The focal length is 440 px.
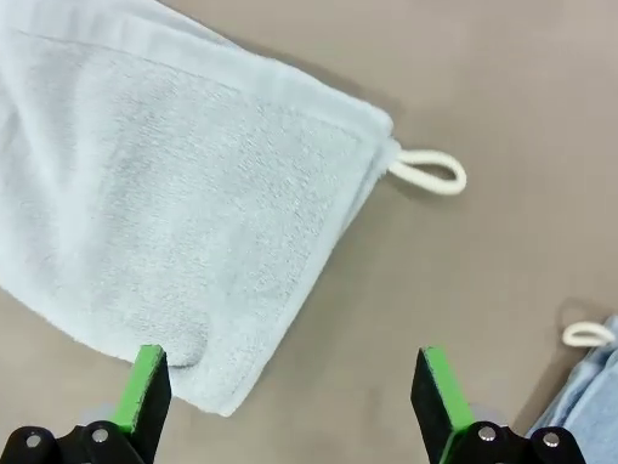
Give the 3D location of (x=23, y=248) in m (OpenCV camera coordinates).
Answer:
(-0.154, 0.010, 0.203)

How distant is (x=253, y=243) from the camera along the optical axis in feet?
0.664

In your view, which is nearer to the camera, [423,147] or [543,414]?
[423,147]

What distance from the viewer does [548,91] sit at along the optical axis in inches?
7.38

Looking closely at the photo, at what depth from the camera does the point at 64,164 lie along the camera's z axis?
0.196 meters

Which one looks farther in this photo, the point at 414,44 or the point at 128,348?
the point at 128,348

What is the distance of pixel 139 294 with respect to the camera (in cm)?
20.7

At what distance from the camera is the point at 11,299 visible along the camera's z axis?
211 mm

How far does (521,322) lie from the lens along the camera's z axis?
210 millimetres

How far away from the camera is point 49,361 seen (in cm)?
21.8

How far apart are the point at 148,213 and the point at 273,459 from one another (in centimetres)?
15.2

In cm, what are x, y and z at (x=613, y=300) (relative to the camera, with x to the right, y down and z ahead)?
(17.5, 4.0, 20.8)

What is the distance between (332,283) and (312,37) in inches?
4.51

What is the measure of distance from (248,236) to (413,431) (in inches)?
5.52

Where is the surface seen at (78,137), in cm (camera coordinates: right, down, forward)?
(-11.3, -4.6, 19.3)

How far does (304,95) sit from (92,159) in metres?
0.107

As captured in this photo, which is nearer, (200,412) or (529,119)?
(529,119)

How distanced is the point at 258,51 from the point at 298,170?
0.058 m

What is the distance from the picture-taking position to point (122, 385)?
0.220m

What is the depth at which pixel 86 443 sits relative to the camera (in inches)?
3.23

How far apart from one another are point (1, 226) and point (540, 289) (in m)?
0.291
